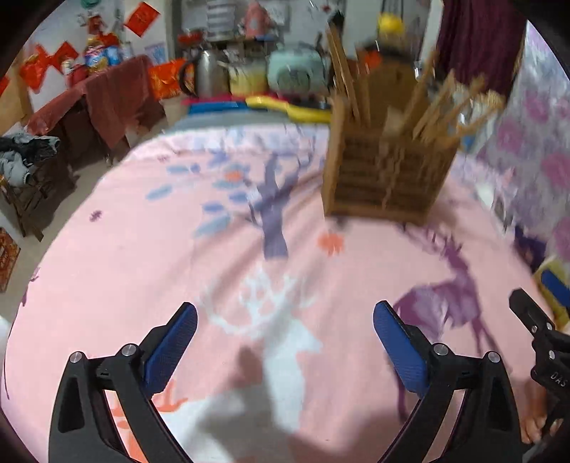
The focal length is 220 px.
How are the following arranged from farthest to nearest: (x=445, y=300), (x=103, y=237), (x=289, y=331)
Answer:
(x=103, y=237) > (x=445, y=300) > (x=289, y=331)

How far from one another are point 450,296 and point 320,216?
180 millimetres

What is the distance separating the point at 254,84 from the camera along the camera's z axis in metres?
0.67

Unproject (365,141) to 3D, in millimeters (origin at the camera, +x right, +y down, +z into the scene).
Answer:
(77, -97, 185)

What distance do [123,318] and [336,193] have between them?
9.80 inches

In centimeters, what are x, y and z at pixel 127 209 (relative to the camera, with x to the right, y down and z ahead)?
(-21.9, -4.6, 24.3)

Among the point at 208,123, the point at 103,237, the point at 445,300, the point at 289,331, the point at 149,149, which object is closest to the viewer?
the point at 289,331

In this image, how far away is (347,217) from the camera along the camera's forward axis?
0.845ft

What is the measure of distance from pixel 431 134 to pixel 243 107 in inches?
24.28

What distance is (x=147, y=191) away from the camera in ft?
0.89

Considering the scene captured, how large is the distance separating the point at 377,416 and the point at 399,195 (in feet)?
0.74

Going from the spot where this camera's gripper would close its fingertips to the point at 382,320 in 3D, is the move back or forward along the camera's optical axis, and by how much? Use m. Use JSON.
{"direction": "back", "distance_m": 0.031}

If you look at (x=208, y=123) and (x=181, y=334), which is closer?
(x=181, y=334)

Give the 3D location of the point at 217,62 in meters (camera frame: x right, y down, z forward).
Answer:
(-0.264, -0.694, 0.600)

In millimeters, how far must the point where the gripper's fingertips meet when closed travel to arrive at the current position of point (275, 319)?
45

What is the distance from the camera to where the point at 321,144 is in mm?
394

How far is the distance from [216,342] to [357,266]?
146 mm

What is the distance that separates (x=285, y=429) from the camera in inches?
4.30

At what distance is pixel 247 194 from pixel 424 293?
23.0 centimetres

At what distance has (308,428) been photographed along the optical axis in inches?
4.35

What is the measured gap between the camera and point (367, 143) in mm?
187

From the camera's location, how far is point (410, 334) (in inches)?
2.96

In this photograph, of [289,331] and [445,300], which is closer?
[289,331]

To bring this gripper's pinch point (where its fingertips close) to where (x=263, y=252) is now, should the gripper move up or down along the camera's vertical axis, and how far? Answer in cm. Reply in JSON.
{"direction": "up", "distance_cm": 2.5}

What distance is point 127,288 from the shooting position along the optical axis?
0.17m

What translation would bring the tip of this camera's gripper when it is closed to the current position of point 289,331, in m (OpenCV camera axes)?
(0.003, 0.034, 0.031)

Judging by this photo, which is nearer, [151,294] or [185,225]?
[151,294]
